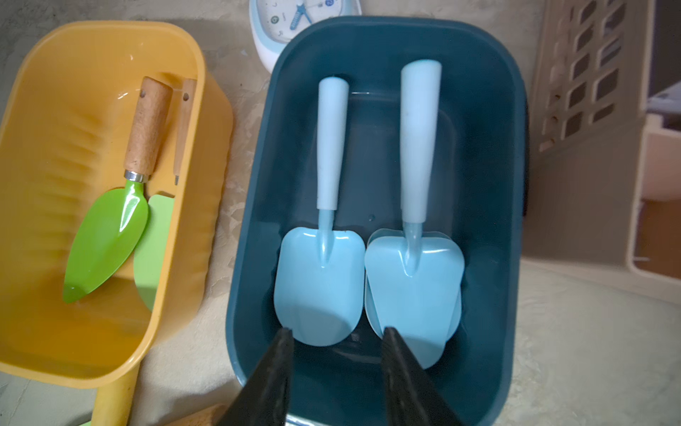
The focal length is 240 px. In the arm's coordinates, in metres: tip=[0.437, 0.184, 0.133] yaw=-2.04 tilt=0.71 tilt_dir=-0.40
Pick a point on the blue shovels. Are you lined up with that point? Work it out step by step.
Blue shovels: pixel (320, 280)
Going straight down, the gripper lands at: (345, 312)
Offset right in the picture ≈ -0.020 m
Offset up in the picture ≈ 0.021 m
Picture right, in the arm's axes = (cos(yaw), sin(yaw)) = (cos(-2.04), sin(-2.04)) = (-0.452, -0.892)
Picture up, in the arm's axes = (-sin(yaw), cos(yaw)) = (0.892, -0.452)
Move = offset right × picture right + offset up × picture up = -0.020 × (-0.452, -0.892) + 0.021 × (0.892, -0.452) = (0.028, 0.008) m
New position = tip + move = (0.437, 0.184) + (0.028, 0.008) = (0.465, 0.192) m
Distance to move = √(0.028² + 0.008²) = 0.029 m
Lined up (within 0.02 m)? 0.029 ≥ 0.02, so no
